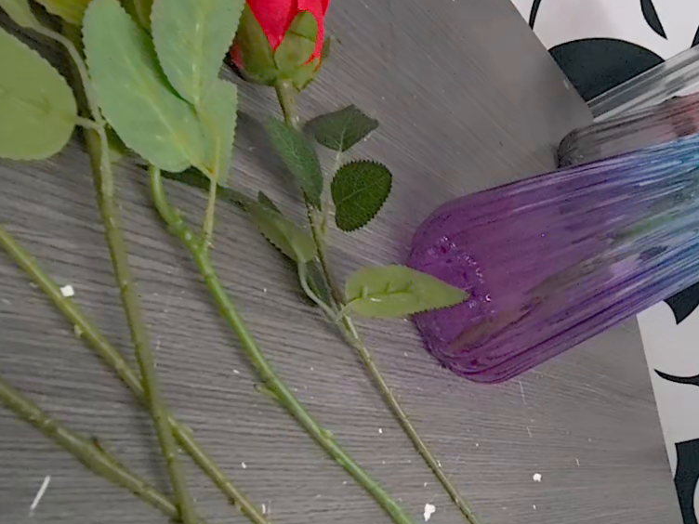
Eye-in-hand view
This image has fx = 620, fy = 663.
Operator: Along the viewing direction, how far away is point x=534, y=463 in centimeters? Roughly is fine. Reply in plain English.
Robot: The camera is 42 cm from point x=534, y=463.
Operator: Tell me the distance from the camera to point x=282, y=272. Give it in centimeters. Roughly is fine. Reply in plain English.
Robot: Around 29 cm.
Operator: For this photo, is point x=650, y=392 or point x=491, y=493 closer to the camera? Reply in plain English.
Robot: Point x=491, y=493 is closest.
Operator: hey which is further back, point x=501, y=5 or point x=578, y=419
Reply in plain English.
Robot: Point x=501, y=5 is further away.
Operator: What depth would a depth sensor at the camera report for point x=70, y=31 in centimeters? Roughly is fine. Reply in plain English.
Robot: The camera is 23 cm from point x=70, y=31.
